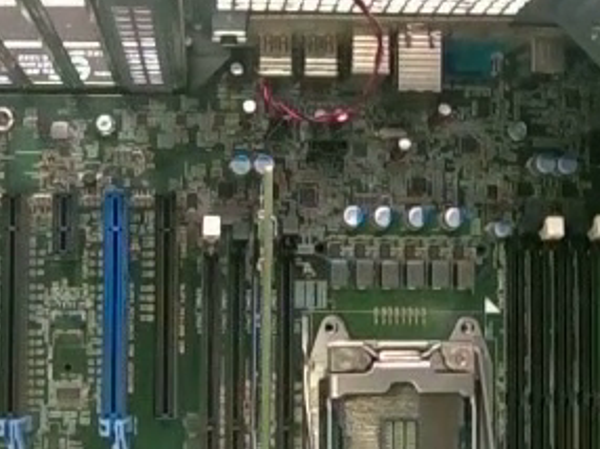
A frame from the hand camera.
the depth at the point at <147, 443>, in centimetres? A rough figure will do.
It's roughly 32 cm from the lens.
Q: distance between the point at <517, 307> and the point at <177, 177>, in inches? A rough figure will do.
approx 6 in
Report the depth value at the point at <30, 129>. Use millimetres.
Its depth is about 334 mm.
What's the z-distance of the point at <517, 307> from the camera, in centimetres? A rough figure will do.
Roughly 35 cm from the viewpoint.
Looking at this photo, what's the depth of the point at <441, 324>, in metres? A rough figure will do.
Estimated at 0.34 m.
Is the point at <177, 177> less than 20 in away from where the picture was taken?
yes
